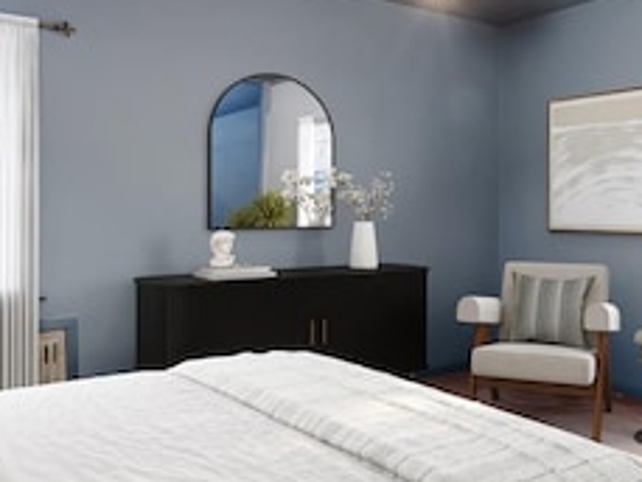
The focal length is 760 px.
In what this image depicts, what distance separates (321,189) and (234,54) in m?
1.00

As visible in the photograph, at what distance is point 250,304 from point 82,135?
127 cm

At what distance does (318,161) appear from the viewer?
499 cm

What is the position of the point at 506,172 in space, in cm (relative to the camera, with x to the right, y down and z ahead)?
(148, -55, 579)

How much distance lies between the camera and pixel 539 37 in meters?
5.43

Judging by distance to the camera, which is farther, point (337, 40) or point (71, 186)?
point (337, 40)

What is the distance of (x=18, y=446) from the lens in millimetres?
2141

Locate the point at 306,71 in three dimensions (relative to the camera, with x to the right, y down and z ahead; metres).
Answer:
(-0.06, -1.11, 4.91)

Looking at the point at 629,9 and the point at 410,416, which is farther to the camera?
the point at 629,9

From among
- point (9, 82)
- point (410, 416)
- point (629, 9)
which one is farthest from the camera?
point (629, 9)

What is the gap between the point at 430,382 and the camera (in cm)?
527

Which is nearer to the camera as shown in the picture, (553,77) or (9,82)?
(9,82)

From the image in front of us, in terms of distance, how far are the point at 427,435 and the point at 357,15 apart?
373cm

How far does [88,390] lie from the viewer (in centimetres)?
270

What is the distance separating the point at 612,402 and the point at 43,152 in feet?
12.0

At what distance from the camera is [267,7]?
4728mm

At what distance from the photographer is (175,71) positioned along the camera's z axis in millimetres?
4440

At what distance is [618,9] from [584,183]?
119 centimetres

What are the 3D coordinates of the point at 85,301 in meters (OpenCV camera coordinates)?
(-1.23, 0.31, 4.24)

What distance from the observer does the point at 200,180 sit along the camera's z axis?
15.0 feet

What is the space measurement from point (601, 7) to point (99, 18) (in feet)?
10.6

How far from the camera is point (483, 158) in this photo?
577 cm

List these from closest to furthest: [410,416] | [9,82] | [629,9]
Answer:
[410,416]
[9,82]
[629,9]
